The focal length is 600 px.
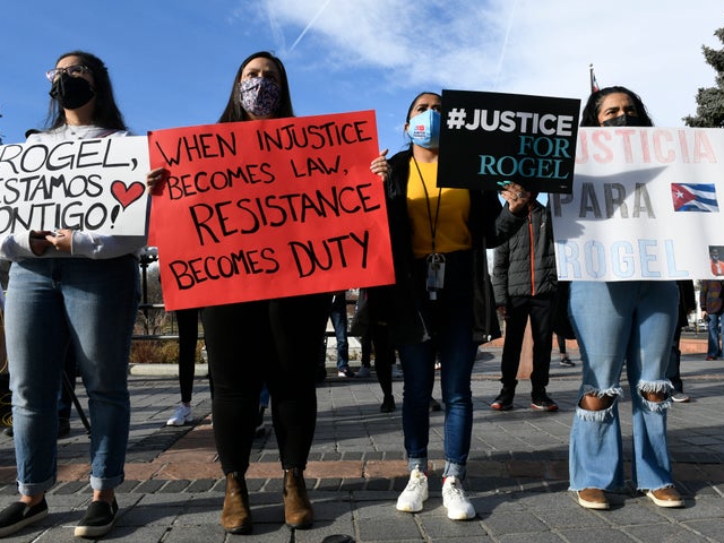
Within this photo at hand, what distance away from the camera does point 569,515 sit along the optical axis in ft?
8.88

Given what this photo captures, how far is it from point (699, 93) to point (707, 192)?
3034cm

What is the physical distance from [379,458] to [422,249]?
4.96 ft

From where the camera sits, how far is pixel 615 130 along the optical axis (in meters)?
3.08

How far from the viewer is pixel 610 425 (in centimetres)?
293

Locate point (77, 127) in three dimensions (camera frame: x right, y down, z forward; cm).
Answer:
(-138, -70, 294)

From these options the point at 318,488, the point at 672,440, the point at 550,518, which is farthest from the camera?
the point at 672,440

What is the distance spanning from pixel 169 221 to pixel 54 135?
2.40 ft

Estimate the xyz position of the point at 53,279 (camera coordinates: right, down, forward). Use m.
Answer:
(-1.35, 0.04, 2.65)

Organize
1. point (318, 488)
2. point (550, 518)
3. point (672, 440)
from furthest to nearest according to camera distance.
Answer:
point (672, 440) → point (318, 488) → point (550, 518)

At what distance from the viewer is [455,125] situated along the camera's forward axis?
2.81 metres

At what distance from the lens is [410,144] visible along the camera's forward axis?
10.4 feet

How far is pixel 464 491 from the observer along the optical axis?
286cm

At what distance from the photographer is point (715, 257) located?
9.94ft

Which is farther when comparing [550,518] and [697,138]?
[697,138]

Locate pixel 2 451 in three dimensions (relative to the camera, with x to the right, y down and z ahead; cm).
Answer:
(-250, 126, 422)

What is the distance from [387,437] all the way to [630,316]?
2.16 metres

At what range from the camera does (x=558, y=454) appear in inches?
151

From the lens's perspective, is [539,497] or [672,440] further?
[672,440]

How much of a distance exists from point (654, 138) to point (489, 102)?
38.6 inches

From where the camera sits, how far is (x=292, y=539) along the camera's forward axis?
97.1 inches

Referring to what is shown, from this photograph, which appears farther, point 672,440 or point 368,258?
point 672,440

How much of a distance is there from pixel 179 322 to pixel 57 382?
5.97 feet
